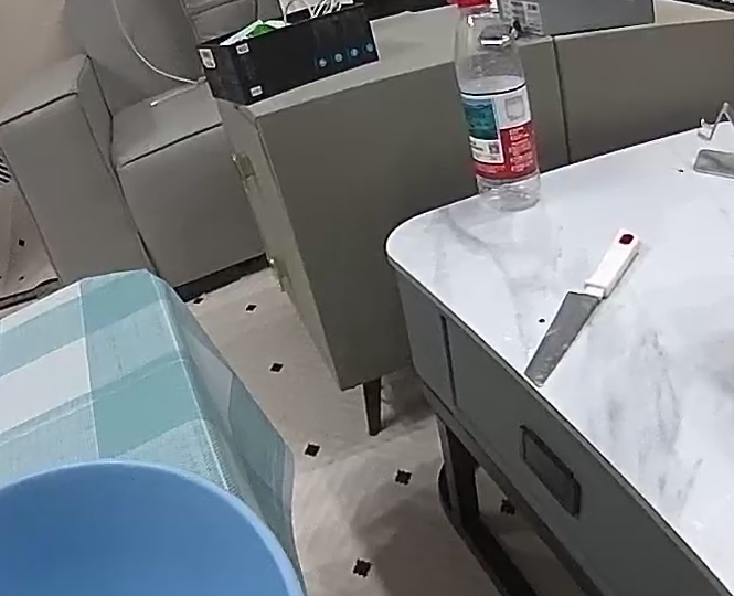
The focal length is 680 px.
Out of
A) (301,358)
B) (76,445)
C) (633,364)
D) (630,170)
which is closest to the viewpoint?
(76,445)

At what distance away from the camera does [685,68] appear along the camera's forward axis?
2.634 feet

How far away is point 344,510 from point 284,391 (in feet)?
0.945

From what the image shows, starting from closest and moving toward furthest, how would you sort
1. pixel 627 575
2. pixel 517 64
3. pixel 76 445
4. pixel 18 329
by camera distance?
pixel 76 445
pixel 627 575
pixel 18 329
pixel 517 64

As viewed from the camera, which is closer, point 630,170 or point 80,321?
point 80,321

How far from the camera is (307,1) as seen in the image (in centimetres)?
91.8

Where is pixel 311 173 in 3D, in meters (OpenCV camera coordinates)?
(-0.057, -0.134, 0.718)

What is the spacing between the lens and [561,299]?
52.4 centimetres

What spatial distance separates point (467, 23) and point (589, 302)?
28.7 centimetres

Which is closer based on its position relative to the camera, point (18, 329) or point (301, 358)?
point (18, 329)

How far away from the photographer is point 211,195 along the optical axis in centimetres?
130.1

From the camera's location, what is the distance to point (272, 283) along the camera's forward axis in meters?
1.396

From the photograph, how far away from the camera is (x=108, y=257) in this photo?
129.8 cm

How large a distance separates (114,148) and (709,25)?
109.8cm

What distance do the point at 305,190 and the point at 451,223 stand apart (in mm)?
163

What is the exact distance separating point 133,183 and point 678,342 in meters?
1.060

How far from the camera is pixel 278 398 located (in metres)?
1.069

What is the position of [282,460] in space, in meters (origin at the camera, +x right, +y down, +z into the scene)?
(-0.067, 0.128, 0.523)

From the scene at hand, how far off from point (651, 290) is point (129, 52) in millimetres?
1586

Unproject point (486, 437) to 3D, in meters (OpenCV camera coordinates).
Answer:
(0.106, 0.120, 0.580)

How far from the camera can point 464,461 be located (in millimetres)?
716

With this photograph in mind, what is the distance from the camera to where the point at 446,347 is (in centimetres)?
59.3

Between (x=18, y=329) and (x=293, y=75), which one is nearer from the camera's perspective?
(x=18, y=329)
